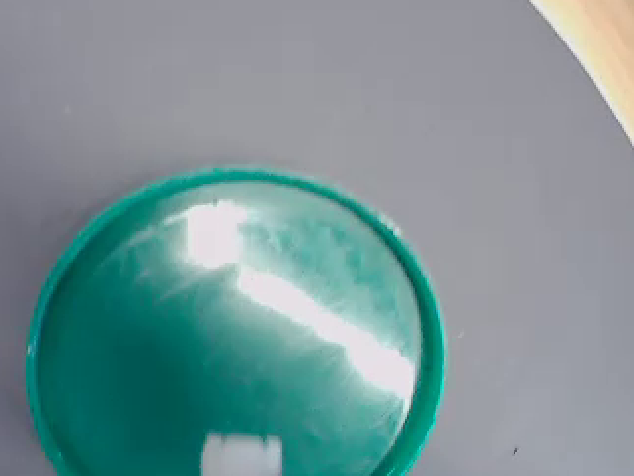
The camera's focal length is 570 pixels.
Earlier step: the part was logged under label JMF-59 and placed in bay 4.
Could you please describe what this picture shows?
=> The picture shows a round, shiny green object with a raised rim on a grey surface, with a blurry white piece at the bottom edge.
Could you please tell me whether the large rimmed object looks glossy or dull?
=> It looks glossy, with bright reflections on it.
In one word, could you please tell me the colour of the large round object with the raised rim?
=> Green.
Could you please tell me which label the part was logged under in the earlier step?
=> The part was logged under label JMF-59.
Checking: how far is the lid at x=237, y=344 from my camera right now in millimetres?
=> 107
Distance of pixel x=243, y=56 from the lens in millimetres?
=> 109
